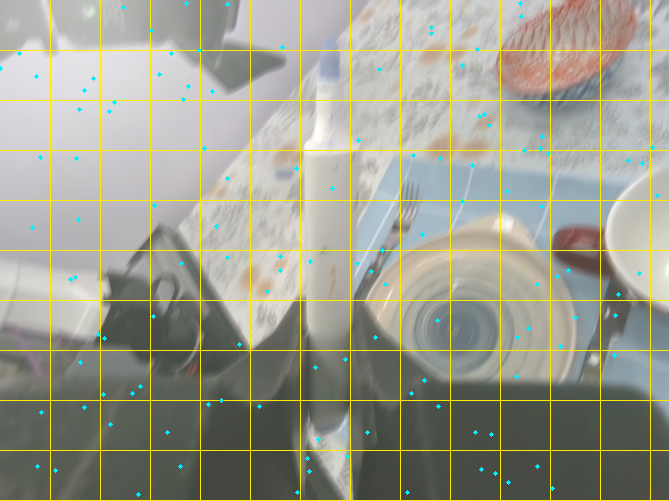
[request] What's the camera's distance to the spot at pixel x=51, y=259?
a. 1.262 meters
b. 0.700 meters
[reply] b.
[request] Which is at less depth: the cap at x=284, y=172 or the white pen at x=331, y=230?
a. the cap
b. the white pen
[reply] b.
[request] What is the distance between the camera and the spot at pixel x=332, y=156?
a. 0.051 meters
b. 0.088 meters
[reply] b.
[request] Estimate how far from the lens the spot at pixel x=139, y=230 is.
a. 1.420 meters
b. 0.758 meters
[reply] b.
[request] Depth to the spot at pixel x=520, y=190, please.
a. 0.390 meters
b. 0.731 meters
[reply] a.
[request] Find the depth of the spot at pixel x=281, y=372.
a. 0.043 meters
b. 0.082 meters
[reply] b.
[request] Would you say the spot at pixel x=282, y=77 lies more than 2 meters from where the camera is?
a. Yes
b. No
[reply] b.
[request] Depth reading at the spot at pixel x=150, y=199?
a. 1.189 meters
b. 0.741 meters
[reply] b.
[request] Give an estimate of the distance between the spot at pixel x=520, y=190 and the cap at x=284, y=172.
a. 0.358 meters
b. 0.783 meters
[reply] a.
